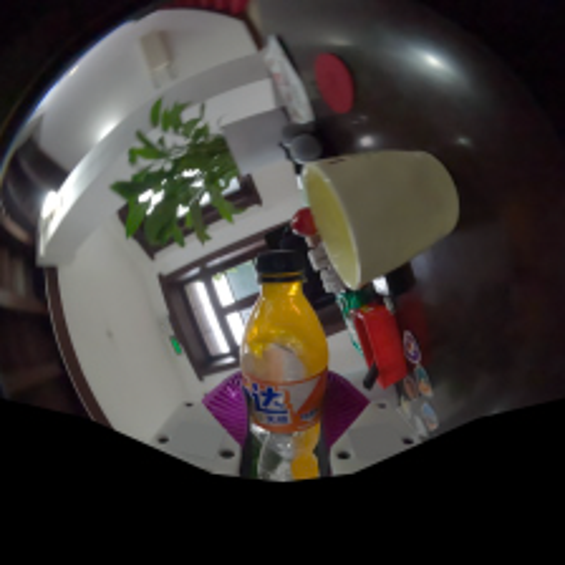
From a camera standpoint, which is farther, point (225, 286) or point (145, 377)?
point (225, 286)

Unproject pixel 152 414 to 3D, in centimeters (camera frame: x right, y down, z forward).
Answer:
(-182.8, 186.1, 220.6)

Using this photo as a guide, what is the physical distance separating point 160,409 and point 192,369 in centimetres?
102.0

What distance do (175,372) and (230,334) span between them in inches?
49.91

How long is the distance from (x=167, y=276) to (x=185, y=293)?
50.8cm

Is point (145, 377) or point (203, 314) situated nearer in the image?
point (145, 377)

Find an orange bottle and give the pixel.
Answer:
[283, 349]

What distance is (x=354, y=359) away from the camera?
3210 mm

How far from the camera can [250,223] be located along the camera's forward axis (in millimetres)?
3522

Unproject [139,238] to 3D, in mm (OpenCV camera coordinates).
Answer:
(-2565, -765, 3264)

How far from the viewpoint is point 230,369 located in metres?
3.422

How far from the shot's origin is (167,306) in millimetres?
3383

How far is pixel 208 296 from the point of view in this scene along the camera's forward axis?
3.818 m

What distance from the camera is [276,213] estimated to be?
11.517ft

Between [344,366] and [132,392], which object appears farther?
[344,366]

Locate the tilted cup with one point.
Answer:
[384, 208]

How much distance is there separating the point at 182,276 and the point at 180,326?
0.892 meters

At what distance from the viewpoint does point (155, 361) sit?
2.892 meters

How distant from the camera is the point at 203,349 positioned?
3767 mm
